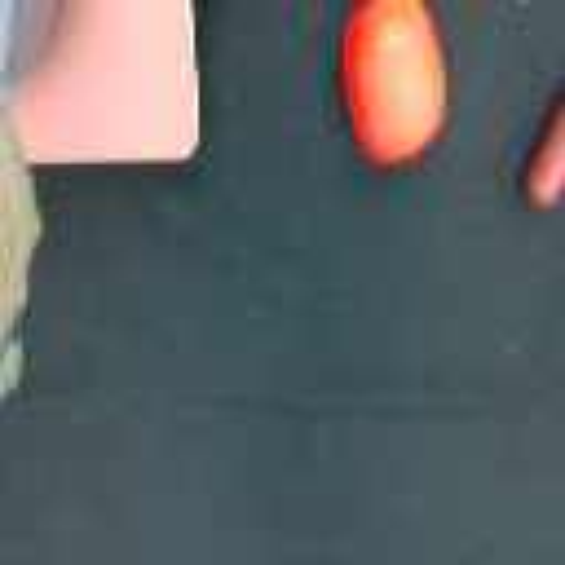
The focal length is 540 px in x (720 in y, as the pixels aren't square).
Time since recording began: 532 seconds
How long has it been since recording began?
It has been 532 seconds since recording began.

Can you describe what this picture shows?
A rounded orange-red object, a pink object with a flat edge, a thin reddish-brown object and a ragged tan object sit around the edges of a dark surface.

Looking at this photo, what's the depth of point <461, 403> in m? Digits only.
0.364

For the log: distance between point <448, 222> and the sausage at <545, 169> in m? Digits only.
0.056

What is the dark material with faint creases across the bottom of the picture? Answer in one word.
Cloth

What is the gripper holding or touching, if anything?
Nothing that can be seen

